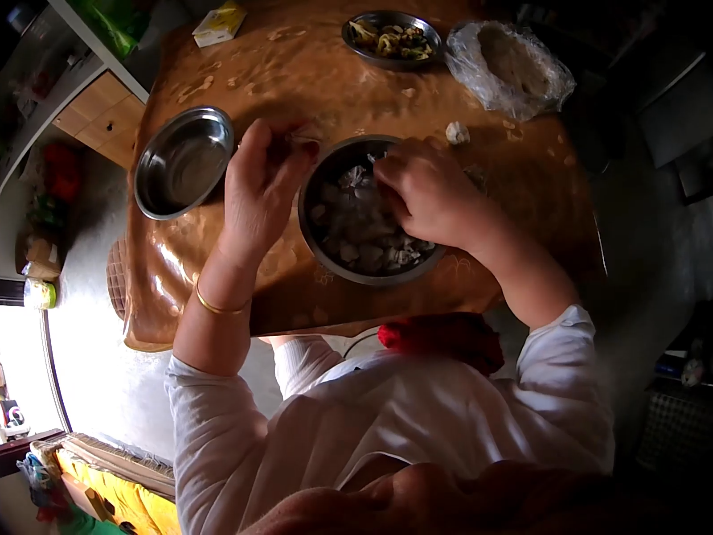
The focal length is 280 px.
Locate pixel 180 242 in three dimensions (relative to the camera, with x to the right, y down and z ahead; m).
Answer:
(-0.254, -0.036, 0.339)

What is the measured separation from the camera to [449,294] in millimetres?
324

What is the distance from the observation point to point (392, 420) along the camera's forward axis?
0.812 feet

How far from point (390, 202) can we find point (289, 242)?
0.135 meters

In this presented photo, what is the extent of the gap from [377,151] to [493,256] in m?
0.180

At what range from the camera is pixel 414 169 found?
232mm

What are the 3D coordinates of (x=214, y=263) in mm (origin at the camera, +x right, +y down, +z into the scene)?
(-128, -3, 225)

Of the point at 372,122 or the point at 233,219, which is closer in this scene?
the point at 233,219

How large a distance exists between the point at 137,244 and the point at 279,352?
37.9 centimetres

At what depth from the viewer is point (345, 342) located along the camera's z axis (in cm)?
105.3

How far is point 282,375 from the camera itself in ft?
1.817

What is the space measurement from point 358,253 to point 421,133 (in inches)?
7.90

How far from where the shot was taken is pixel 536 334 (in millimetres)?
285

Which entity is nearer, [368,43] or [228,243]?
[228,243]

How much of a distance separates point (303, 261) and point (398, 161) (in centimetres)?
16.7

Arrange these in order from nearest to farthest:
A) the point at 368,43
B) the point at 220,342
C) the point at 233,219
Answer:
the point at 233,219, the point at 220,342, the point at 368,43

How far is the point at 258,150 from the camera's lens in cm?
19.2

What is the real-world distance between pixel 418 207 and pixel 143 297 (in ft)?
1.348

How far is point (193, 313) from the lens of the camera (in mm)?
244

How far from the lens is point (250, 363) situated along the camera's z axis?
1045 millimetres

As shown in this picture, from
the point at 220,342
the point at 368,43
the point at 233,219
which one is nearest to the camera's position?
the point at 233,219

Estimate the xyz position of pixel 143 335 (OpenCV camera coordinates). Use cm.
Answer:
(-33.4, 10.8, 32.6)

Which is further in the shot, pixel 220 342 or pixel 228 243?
pixel 220 342
